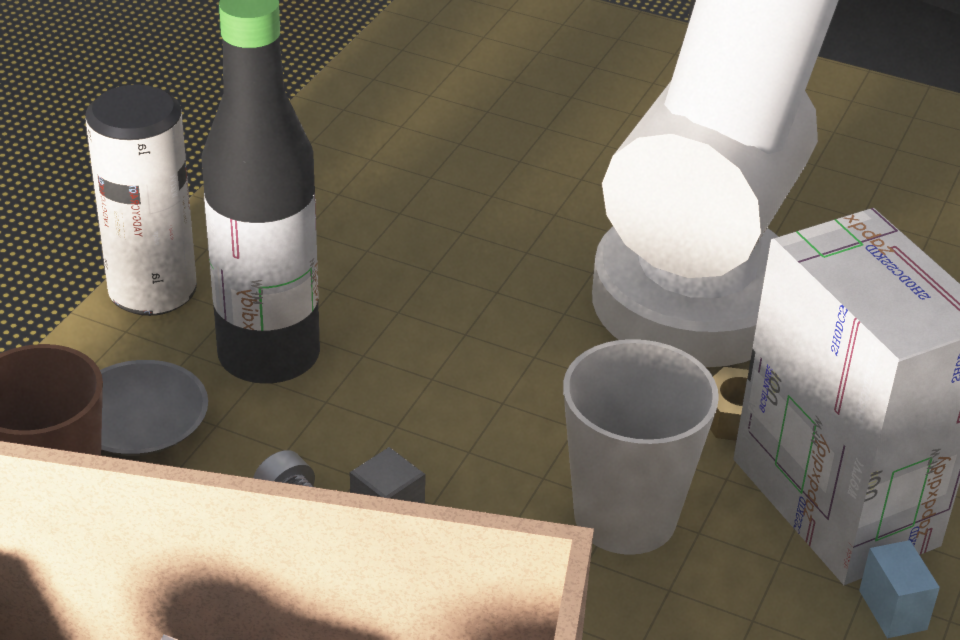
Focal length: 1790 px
Measured from the camera, the box near (855, 391) is 86.1 centimetres away.
The distance between the lens and the bowl near (149, 406) is 100.2 centimetres.
The distance from the camera to pixel (115, 120) comes out to 98.8 centimetres.
The 3D distance between pixel (777, 449) and the can near (142, 198) comes to 38.0 centimetres.
